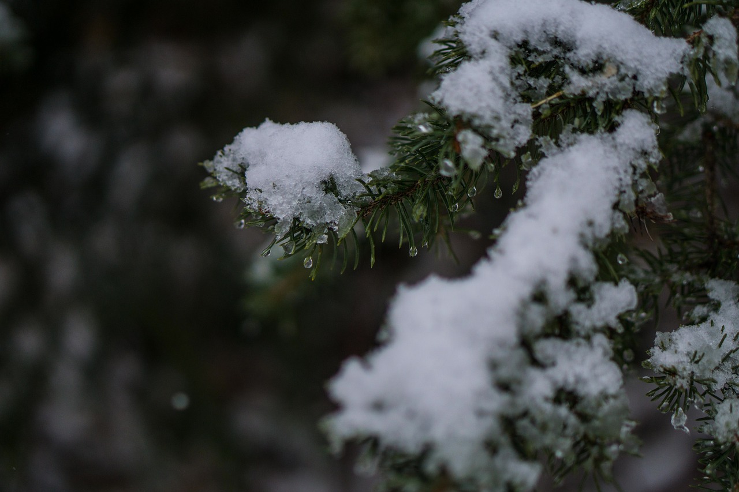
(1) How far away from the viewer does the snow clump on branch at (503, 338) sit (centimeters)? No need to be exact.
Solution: 21 centimeters, roughly.
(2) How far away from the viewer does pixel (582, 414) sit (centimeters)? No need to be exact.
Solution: 24 centimeters, roughly.
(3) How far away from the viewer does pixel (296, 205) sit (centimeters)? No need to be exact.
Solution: 29 centimeters, roughly.
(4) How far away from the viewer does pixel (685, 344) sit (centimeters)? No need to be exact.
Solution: 29 centimeters, roughly.
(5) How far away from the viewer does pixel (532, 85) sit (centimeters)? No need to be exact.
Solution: 28 centimeters, roughly.
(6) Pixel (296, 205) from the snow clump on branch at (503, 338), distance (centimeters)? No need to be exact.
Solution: I'd say 14 centimeters.
